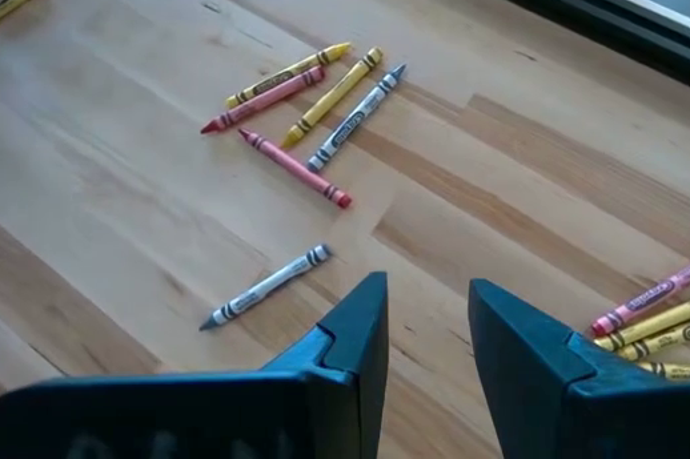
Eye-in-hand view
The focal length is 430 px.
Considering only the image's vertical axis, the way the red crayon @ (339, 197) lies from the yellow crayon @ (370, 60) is down.
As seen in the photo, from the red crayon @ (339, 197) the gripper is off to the right.
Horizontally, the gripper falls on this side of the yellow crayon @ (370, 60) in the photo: right
